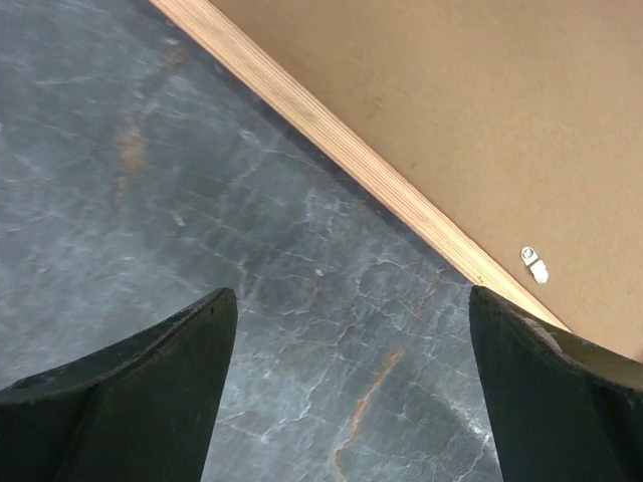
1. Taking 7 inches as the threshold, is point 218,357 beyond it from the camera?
no
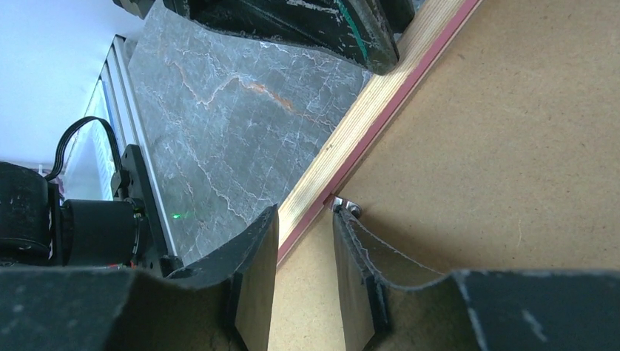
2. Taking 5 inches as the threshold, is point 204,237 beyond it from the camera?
yes
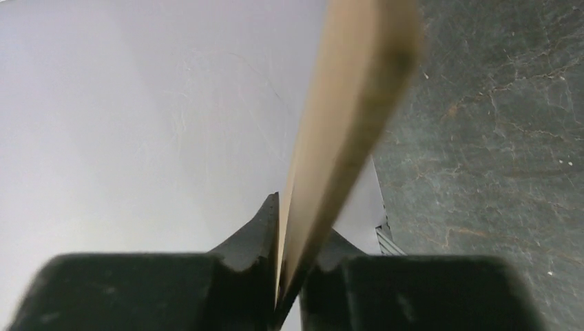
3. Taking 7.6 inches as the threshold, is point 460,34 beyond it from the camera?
yes
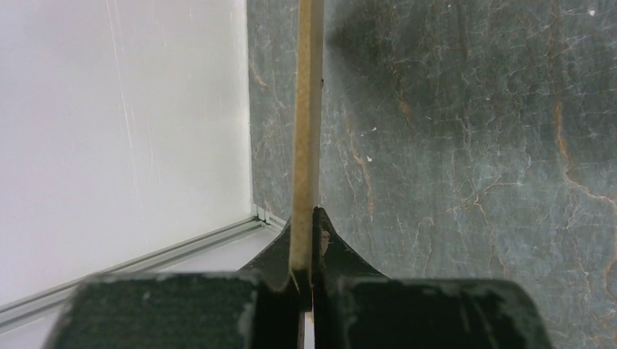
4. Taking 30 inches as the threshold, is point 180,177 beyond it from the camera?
no
